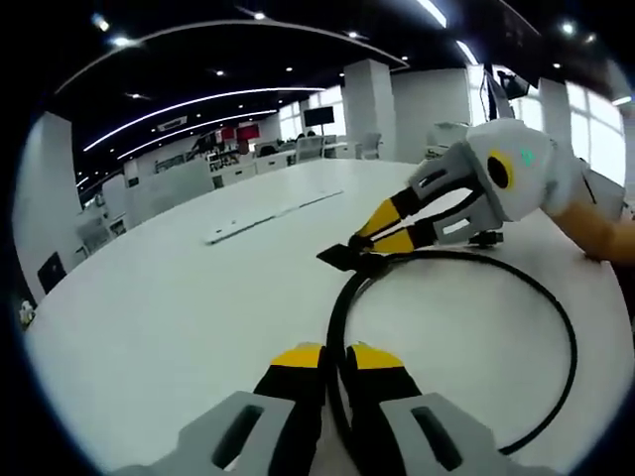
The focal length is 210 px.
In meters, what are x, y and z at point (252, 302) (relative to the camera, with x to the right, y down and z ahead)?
(-0.072, 0.051, 0.173)

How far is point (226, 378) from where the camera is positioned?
0.347 ft

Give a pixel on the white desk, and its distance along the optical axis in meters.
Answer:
(179, 297), 0.183 meters

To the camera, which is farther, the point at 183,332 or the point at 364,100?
the point at 364,100

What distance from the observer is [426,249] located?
0.708ft

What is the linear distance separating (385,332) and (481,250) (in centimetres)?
16.0

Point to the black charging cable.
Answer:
(574, 346)

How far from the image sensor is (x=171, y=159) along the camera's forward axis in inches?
190.10

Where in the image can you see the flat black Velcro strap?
(337, 257)

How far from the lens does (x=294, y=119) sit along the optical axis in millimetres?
5639

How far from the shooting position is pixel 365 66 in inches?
117.22

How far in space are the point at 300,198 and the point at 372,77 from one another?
4.145m

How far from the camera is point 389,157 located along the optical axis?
3.872m

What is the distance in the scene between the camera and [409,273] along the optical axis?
185 millimetres

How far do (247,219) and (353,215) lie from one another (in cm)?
19.3

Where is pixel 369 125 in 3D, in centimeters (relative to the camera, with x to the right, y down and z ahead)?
(71.8, -233.2, 356.7)

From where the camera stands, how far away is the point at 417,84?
341.2cm

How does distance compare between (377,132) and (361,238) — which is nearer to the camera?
(361,238)

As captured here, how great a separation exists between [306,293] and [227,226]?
0.248m

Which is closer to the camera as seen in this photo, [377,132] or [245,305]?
[245,305]
